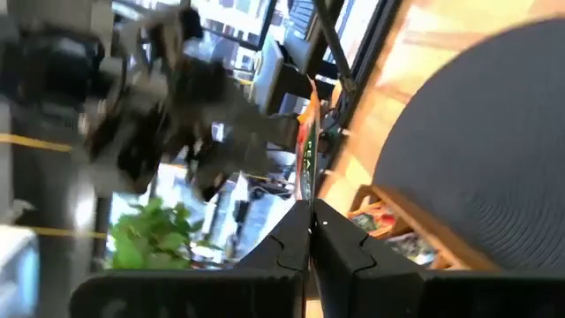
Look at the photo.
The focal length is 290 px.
- what depth is the point at 395,145 at
Answer in inches. A rough figure will do. Reply in plain English.
- From the lens, the point at 395,145 is about 19 inches away.
- What's the range from the camera to the point at 491,90 in inches? A rough figure will do. Reply in plain English.
- The estimated depth of the point at 491,90 from the camera is 13 inches.
- Find the depth of the point at 443,226. Answer in inches. A rough figure will do. Reply in plain English.
- The picture puts the point at 443,226 at a depth of 14 inches.
- What distance is the point at 433,70 from the camera at in inches? A rough figure will do. Reply in plain English.
- From the viewpoint of this photo, the point at 433,70 is 17 inches away.
- Determine the distance from the point at 433,70 to the point at 12,84. Answer in inches. A rough figure will do. Reply in plain English.
- The straight-line distance between the point at 433,70 and the point at 12,84 is 19 inches.
